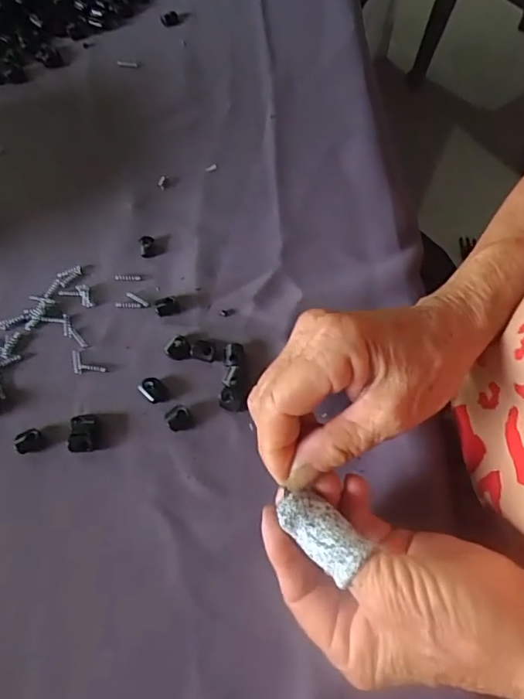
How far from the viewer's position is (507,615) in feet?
0.673

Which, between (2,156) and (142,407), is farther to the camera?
(2,156)

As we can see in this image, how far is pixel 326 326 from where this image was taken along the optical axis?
22.2cm

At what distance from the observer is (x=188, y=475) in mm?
297

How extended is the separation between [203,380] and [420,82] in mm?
986

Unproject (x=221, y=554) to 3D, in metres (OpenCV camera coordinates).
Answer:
(-0.022, 0.109, 0.278)

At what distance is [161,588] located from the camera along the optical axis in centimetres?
27.4

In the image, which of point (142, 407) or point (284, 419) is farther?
point (142, 407)

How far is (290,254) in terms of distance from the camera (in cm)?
35.5

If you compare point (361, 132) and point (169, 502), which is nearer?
point (169, 502)

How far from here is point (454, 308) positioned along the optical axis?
0.250m

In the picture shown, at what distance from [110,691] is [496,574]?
192 mm

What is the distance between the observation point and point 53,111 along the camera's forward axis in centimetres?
40.0

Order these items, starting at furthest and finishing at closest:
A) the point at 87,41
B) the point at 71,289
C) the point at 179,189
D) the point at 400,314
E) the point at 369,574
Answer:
the point at 87,41 → the point at 179,189 → the point at 71,289 → the point at 400,314 → the point at 369,574

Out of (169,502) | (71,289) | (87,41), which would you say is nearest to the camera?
(169,502)

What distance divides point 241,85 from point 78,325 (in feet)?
0.767

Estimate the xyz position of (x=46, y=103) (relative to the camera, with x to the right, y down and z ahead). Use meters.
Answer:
(-0.166, -0.190, 0.403)

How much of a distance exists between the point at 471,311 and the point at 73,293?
243 millimetres

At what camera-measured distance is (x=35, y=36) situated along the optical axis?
1.406 ft

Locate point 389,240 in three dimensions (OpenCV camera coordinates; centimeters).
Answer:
(8.9, -7.6, 36.2)

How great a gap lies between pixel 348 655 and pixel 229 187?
29.9 centimetres

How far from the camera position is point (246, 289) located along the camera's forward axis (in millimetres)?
344

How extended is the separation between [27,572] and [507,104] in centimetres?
121.9
